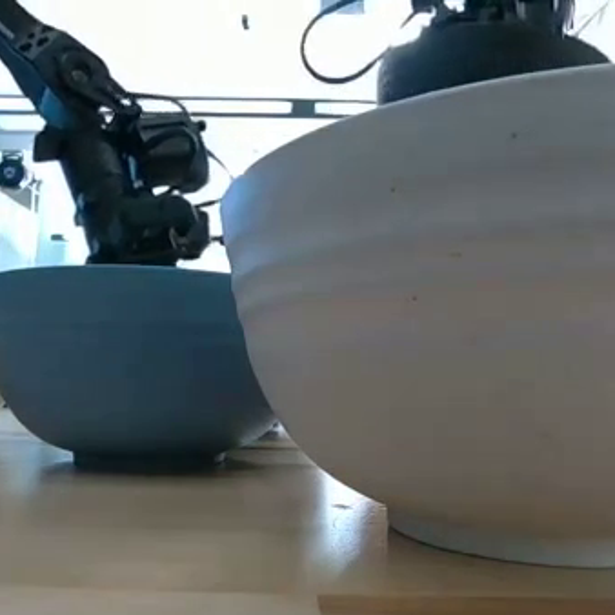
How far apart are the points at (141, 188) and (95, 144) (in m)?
0.052
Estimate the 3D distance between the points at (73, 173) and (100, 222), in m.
0.054
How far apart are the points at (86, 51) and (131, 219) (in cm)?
19.1
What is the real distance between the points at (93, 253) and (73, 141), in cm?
10.2
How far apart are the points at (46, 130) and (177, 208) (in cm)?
15.8
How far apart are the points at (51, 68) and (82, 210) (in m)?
0.120
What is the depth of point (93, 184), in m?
0.508
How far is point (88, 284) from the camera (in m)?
0.558
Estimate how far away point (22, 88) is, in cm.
53.5
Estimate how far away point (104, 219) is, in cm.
50.2
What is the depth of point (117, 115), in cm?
52.8
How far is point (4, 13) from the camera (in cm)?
49.5
